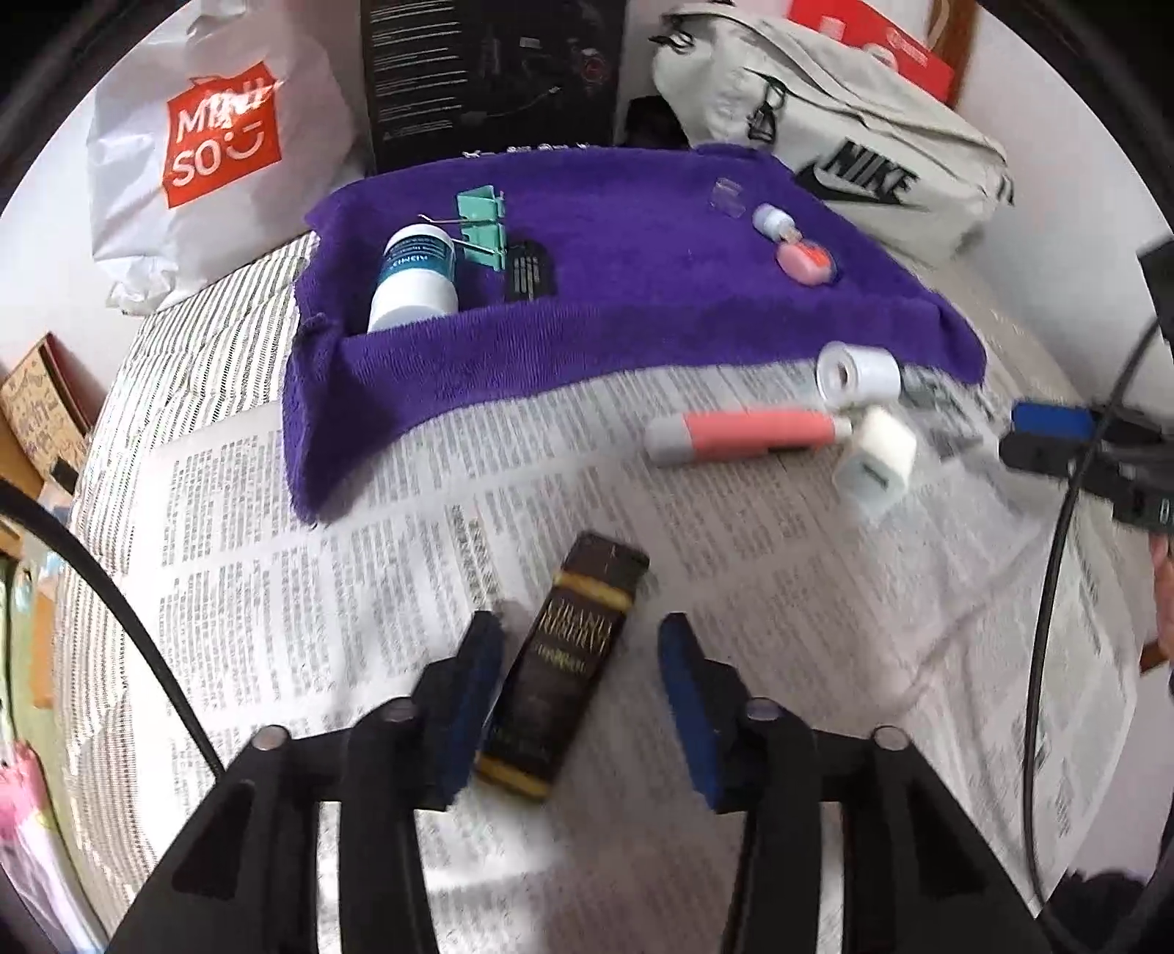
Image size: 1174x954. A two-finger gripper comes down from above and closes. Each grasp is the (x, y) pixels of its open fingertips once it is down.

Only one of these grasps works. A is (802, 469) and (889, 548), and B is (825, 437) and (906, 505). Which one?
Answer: B

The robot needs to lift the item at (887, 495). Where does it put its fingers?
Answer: [[818, 433], [910, 499]]

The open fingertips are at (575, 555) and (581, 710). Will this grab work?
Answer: No

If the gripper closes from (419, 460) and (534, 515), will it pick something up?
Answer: No

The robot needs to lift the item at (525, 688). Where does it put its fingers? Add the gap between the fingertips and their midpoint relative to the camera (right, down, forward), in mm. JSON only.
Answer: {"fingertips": [[506, 594], [653, 662]], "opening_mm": 46, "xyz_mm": [0, 34, 124]}

